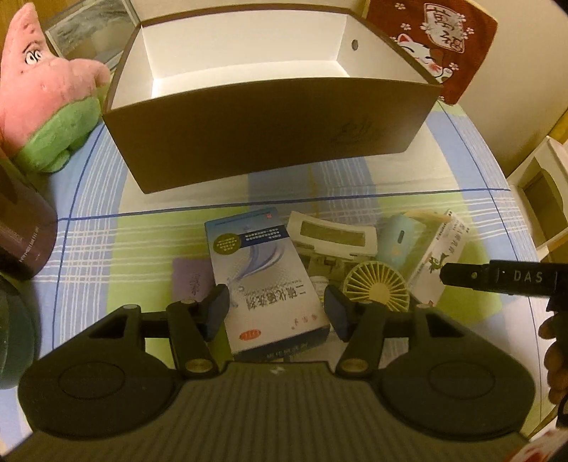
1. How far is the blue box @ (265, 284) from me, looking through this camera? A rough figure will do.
17 cm
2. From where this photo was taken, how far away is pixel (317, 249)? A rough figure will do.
23 cm
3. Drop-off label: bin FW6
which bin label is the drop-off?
FW6
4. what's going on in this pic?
A black gripper is over a pack among small items on a plaid-covered table, with an open white-lined box behind them and a pink plush off to the side.
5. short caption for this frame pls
Gripper over a cluttered tabletop
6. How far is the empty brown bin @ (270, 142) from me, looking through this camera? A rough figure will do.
25 cm
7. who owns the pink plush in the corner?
Can't tell who owns it from a photo.
